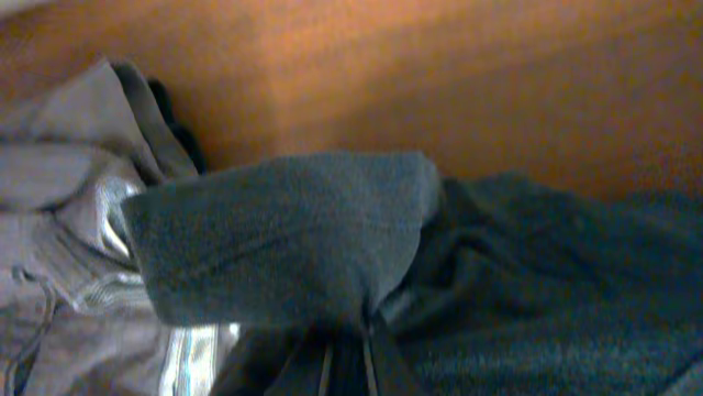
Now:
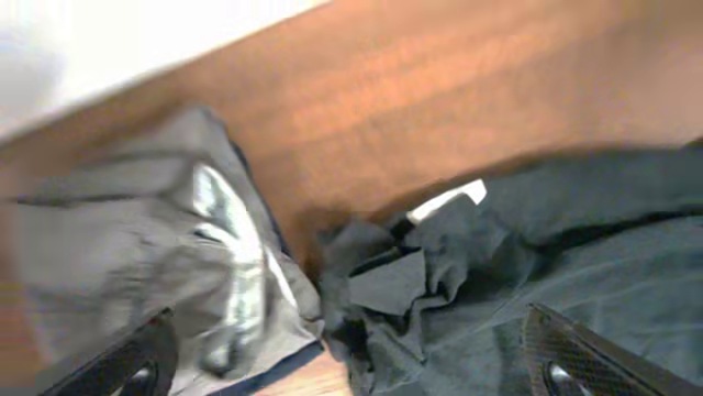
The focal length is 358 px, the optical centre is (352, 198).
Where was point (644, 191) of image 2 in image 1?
out of view
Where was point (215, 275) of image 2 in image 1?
[143, 330]
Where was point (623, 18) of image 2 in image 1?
out of view
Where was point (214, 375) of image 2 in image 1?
out of view
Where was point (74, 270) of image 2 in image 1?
out of view
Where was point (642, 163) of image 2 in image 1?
out of view
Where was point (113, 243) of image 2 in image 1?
out of view
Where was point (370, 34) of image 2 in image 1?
out of view
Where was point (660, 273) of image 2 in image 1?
out of view
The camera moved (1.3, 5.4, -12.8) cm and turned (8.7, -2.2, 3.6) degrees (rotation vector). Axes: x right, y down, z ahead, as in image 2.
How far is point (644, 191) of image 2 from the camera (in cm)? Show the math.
Match in image 1: out of view, so can't triangulate
Depth ~ 32.1 cm
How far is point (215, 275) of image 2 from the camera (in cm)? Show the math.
Match in image 1: (143, 330)
Lens distortion: small
With the camera's turn undone = (143, 330) rotated by (-8.7, 2.2, -3.6) degrees = (157, 406)
Parallax in y = 406 - 275 = 131 px
Pixels from centre = 406 - 198 = 208 px
Depth = (focal length * move down - pixels from centre * move ahead) / parallax = (358 * 5.4 - 208 * (-12.8)) / 131 = (1933.2 - (-2662.4)) / 131 = 4595.6 / 131 = 35.1 cm
